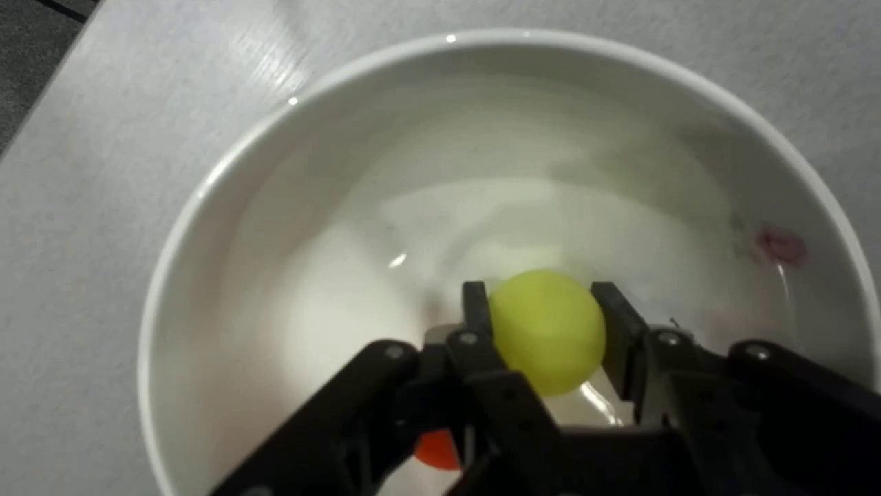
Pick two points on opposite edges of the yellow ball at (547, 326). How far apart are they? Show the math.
Physical span ≈ 3.7 cm
Opposite edges: (518, 274), (581, 385)
Span in the image = √((581 - 518)² + (385 - 274)²) = 128 px
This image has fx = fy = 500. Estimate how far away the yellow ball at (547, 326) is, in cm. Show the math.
Distance from the camera = focal length × physical span / span in the image = 500 × 3.7 / 128 = 14.5 cm
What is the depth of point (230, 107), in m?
0.184
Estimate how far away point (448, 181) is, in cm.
16.4
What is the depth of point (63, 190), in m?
0.194
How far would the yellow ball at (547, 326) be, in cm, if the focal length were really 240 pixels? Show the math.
Distance from the camera = focal length × physical span / span in the image = 240 × 3.7 / 128 = 6.9 cm
